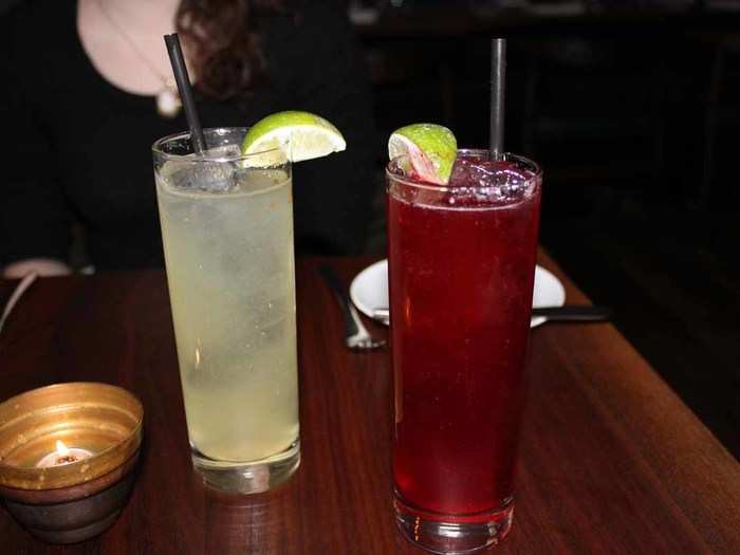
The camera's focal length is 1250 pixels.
The camera is separated from the pale yellow drink near (232, 306) by 570 mm.
The photo places the black drinking straw near (185, 91) at a depth of 559 mm.
Between the spot at (415, 340) and the silver utensil near (539, 311), the lens is nearest to the spot at (415, 340).
